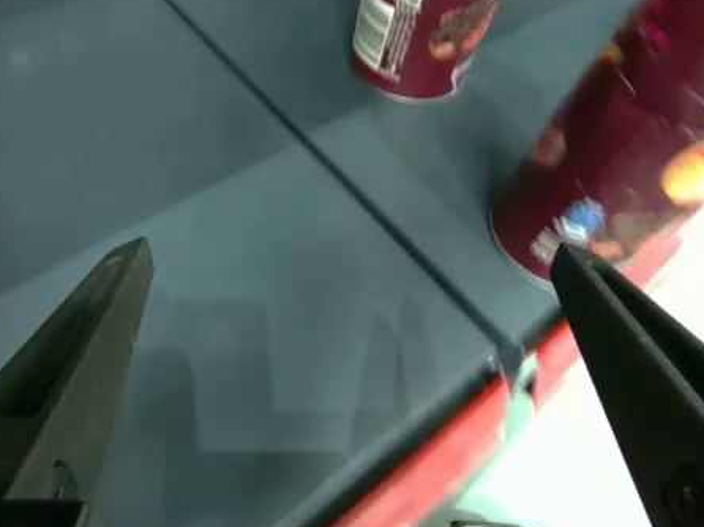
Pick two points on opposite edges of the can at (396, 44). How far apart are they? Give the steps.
True span ≈ 6.4 cm
Edges: (352, 44), (477, 44)
Apparent span = 477 - 352 = 125 px
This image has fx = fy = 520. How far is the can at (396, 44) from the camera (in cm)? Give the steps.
Depth = focal length × true span / apparent span = 520 × 6.4 / 125 = 26.6 cm
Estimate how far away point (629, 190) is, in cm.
18.8
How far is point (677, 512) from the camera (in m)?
0.085
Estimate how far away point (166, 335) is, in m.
0.199
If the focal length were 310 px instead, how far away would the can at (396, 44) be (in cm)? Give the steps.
Depth = focal length × true span / apparent span = 310 × 6.4 / 125 = 15.9 cm
